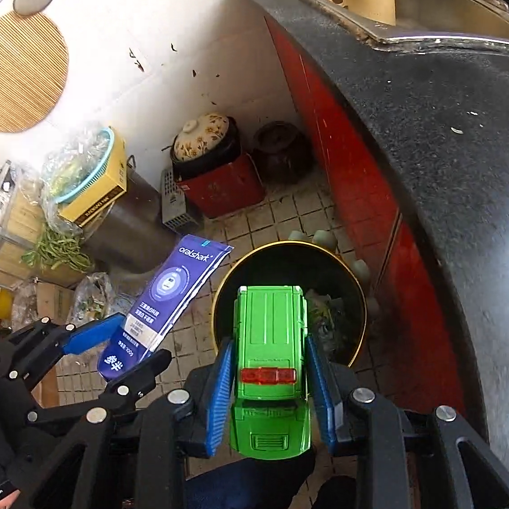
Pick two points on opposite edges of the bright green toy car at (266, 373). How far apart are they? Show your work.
True size ≈ 2.6 cm
Edges: (237, 373), (304, 373)
Apparent size = 304 - 237 = 67 px
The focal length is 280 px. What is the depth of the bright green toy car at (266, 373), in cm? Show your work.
Depth = focal length * true size / apparent size = 280 * 2.6 / 67 = 10.9 cm
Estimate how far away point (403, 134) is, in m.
0.14
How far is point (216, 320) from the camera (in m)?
0.44
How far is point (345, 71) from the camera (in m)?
0.17
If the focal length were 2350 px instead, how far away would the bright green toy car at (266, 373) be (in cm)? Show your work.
Depth = focal length * true size / apparent size = 2350 * 2.6 / 67 = 91.2 cm
